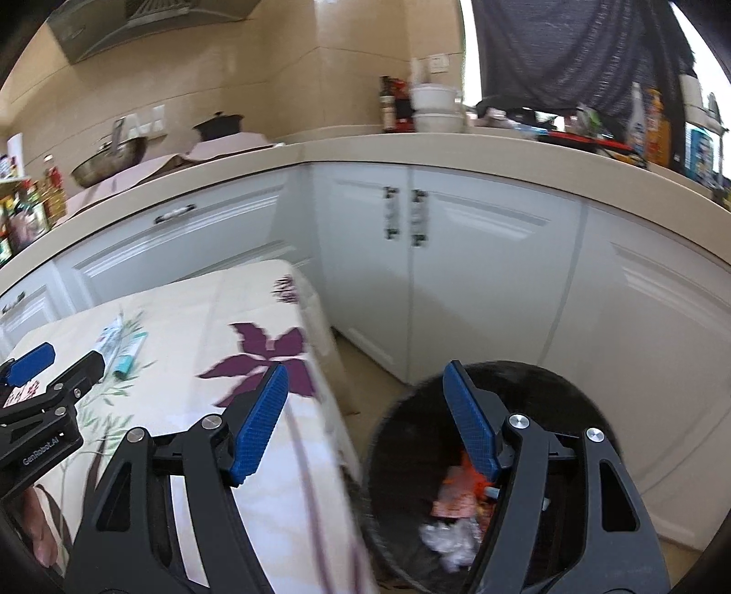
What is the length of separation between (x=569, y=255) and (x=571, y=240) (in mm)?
24

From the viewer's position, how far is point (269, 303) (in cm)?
32.0

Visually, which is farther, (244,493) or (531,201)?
(531,201)

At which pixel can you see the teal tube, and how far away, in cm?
(129,360), 22.4 cm

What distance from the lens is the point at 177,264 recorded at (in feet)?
2.079

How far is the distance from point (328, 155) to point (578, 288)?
63.8 cm

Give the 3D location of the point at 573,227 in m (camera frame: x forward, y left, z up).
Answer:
(0.319, -0.300, 0.098)

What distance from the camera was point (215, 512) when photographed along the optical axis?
0.136 feet

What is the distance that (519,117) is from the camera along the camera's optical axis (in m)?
0.689

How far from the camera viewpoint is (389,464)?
0.238 meters

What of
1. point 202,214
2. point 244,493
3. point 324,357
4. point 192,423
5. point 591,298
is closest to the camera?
point 244,493

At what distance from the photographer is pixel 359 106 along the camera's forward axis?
85.6 centimetres

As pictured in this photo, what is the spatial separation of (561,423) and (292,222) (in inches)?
32.70

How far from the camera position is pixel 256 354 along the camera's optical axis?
245 mm

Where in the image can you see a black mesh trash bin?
(573, 392)

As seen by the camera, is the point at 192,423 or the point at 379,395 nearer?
the point at 192,423

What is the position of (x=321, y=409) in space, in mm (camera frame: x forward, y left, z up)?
(197, 33, -86)

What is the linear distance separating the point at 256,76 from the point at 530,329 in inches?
56.52

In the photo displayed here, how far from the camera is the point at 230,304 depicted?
0.325m

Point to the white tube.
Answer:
[108,341]
